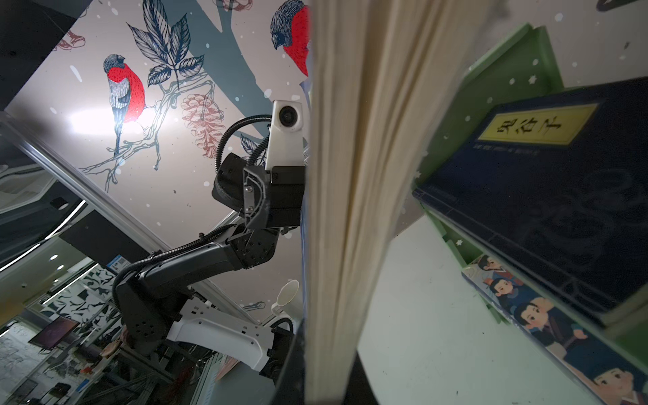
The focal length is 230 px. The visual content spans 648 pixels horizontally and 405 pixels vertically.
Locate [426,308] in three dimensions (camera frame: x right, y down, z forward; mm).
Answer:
(219, 218, 483)

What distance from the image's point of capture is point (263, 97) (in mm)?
632

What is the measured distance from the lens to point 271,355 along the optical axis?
18.21 inches

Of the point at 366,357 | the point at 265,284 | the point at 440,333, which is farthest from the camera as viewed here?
the point at 265,284

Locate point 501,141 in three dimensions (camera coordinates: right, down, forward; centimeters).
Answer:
(17.2, -5.2, 21.9)

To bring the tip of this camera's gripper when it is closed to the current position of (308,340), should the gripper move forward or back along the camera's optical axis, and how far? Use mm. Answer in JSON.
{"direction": "back", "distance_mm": 31}

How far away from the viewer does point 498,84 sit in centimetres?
25.9

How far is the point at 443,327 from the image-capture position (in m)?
0.434

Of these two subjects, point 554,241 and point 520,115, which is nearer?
point 554,241

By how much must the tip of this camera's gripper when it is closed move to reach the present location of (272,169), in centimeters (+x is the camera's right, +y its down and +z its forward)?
(-5.8, -8.3, 17.6)

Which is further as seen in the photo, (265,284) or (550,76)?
(265,284)

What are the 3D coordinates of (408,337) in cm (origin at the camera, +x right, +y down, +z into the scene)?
(17.5, 26.5, 46.4)

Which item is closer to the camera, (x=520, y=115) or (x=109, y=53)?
(x=520, y=115)

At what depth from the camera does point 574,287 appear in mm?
118

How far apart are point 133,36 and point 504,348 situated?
0.987 metres

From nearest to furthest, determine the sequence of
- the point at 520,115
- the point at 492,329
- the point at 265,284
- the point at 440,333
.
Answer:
1. the point at 520,115
2. the point at 492,329
3. the point at 440,333
4. the point at 265,284

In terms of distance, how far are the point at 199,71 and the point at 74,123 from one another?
368 millimetres

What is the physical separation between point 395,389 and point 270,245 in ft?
1.111

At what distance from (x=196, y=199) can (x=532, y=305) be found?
77.9 cm

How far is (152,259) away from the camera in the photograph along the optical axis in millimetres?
399

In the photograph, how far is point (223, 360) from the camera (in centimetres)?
83.3

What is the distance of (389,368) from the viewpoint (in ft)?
1.464

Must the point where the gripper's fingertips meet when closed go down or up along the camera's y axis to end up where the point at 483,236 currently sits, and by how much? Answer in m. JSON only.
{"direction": "up", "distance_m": 0.024}

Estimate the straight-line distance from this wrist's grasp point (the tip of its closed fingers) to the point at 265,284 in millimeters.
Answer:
794

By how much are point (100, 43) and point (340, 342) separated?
850 millimetres

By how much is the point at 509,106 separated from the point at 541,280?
6.95 inches

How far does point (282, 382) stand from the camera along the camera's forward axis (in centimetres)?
6.2
